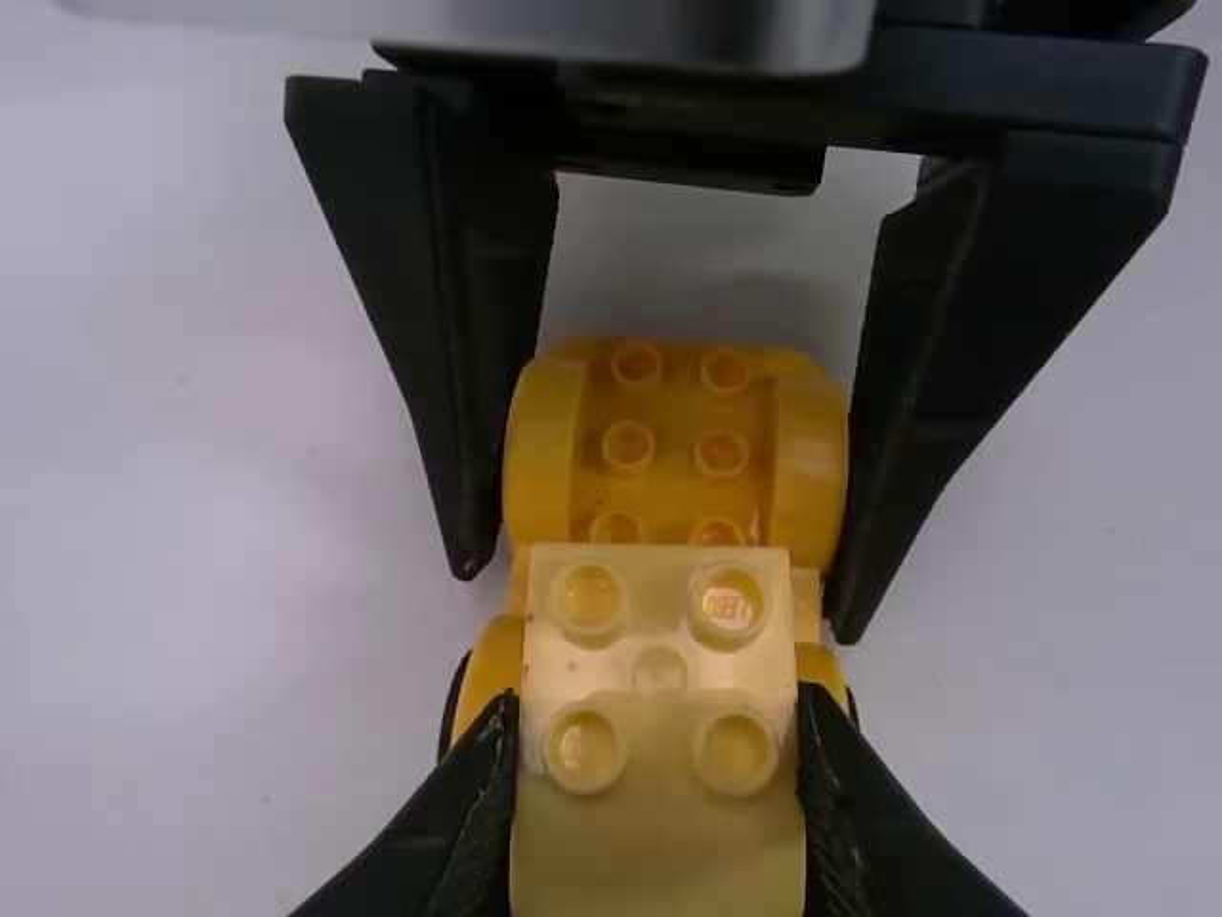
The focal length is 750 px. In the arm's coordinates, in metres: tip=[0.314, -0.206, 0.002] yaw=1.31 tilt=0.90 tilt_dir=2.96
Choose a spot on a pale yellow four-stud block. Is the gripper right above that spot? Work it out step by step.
Pale yellow four-stud block: pixel (659, 734)
Where the gripper would land: (631, 736)
Error right in the image ≈ 0.004 m
Error up in the image ≈ -0.001 m
Image right, in the arm's axes = (cos(yaw), sin(yaw)) = (cos(1.31), sin(1.31)) = (0.258, 0.966)
Image up, in the arm's axes = (-sin(yaw), cos(yaw)) = (-0.966, 0.258)
Move = error right · image right + error up · image up = 0.004 · (0.258, 0.966) + (-0.001) · (-0.966, 0.258) = (0.002, 0.004) m
Target = tip + move = (0.314, -0.206) + (0.002, 0.004) = (0.316, -0.202) m
Length of the move = √(0.002² + 0.004²) = 0.004 m
Lined up (within 0.02 m)? 0.004 < 0.02, so yes
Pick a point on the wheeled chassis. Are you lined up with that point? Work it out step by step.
Wheeled chassis: pixel (667, 447)
Where the gripper would land: (631, 736)
Error right in the image ≈ 0.006 m
Error up in the image ≈ 0.045 m
Image right, in the arm's axes = (cos(yaw), sin(yaw)) = (cos(1.31), sin(1.31)) = (0.258, 0.966)
Image up, in the arm's axes = (-sin(yaw), cos(yaw)) = (-0.966, 0.258)
Move = error right · image right + error up · image up = 0.006 · (0.258, 0.966) + 0.045 · (-0.966, 0.258) = (-0.042, 0.017) m
Target = tip + move = (0.314, -0.206) + (-0.042, 0.017) = (0.272, -0.189) m
Length of the move = √((-0.042)² + 0.017²) = 0.045 m
Lined up (within 0.02 m)? 0.045 ≥ 0.02, so no
